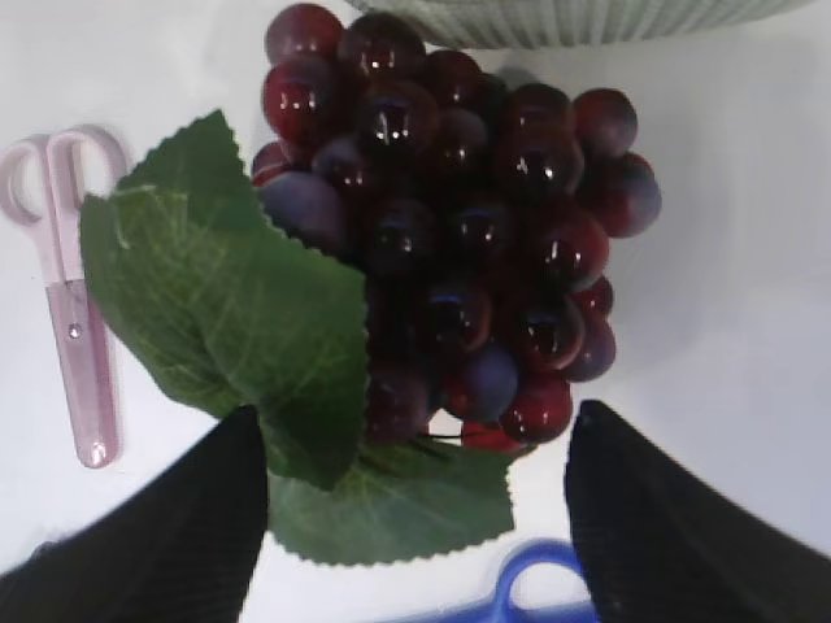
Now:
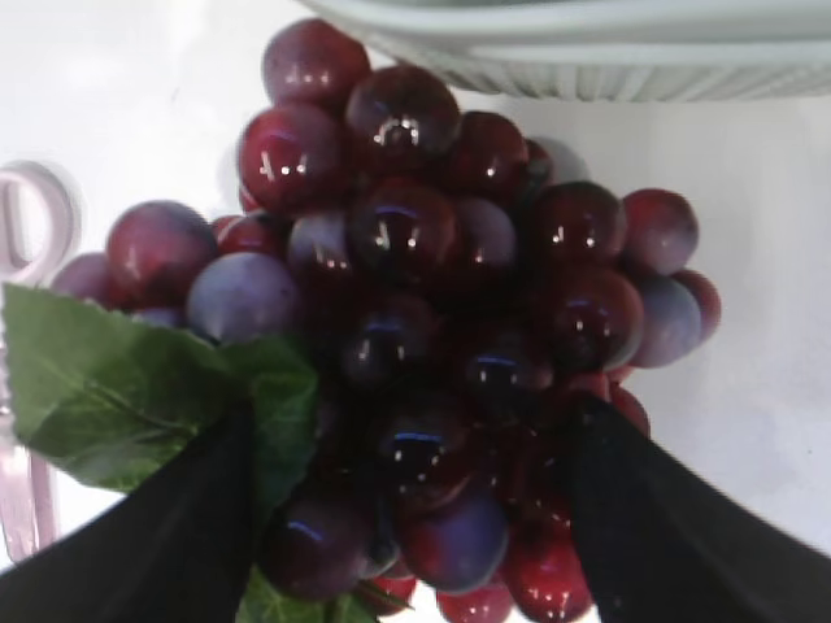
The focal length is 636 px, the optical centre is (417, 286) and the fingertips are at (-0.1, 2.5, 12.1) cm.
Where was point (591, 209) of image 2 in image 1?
[545, 104]
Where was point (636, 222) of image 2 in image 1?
[589, 118]
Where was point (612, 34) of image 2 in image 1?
out of view
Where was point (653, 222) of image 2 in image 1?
[602, 116]
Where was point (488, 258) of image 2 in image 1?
[469, 149]
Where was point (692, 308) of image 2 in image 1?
[645, 186]
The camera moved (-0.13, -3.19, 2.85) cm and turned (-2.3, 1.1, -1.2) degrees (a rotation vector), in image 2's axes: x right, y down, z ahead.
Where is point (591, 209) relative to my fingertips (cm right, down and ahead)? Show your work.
Same point in image 1: (545, 104)
Lens distortion: small
Corrected for the turn = (545, 104) rotated by (2.3, -1.1, 1.2) degrees = (538, 79)
Disparity in y = 79 − 209 = -130 px
Pixels from centre = 79 − 286 = -207 px
Depth = (focal length × move down − pixels from centre × move ahead) ÷ disparity = (636 × (-3.19) − (-207) × 2.85) ÷ (-130) = (-2028.84 − (-589.95)) ÷ (-130) = -1438.89 ÷ (-130) = 11.1 cm
Right of the camera = (x − centre x) × depth ÷ focal length = (591 − 417) × 11.1 ÷ 636 = 3.0 cm
Down from the camera = (y − centre y) × depth ÷ focal length = (209 − 286) × 11.1 ÷ 636 = -1.3 cm
From the fingertips = (right, down, depth) − fingertips = (3.0, -1.3, 11.1) − (-0.1, 2.5, 12.1) = (3.1, -3.8, -1.0) cm
Would closing now pinch that exact spot? no
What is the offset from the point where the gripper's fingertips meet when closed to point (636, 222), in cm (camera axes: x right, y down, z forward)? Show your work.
Same point in image 1: (589, 118)
Lens distortion: small
Corrected for the turn = (589, 118) rotated by (2.3, -1.1, 1.2) degrees = (582, 95)
Disparity in y = 95 − 222 = -127 px
Pixels from centre = 95 − 286 = -191 px
Depth = (focal length × move down − pixels from centre × move ahead) ÷ disparity = (636 × (-3.19) − (-191) × 2.85) ÷ (-127) = (-2028.84 − (-544.35)) ÷ (-127) = -1484.49 ÷ (-127) = 11.7 cm
Right of the camera = (x − centre x) × depth ÷ focal length = (636 − 417) × 11.7 ÷ 636 = 4.0 cm
Down from the camera = (y − centre y) × depth ÷ focal length = (222 − 286) × 11.7 ÷ 636 = -1.2 cm
From the fingertips = (right, down, depth) − fingertips = (4.0, -1.2, 11.7) − (-0.1, 2.5, 12.1) = (4.1, -3.7, -0.4) cm
Would closing now pinch that exact spot? no
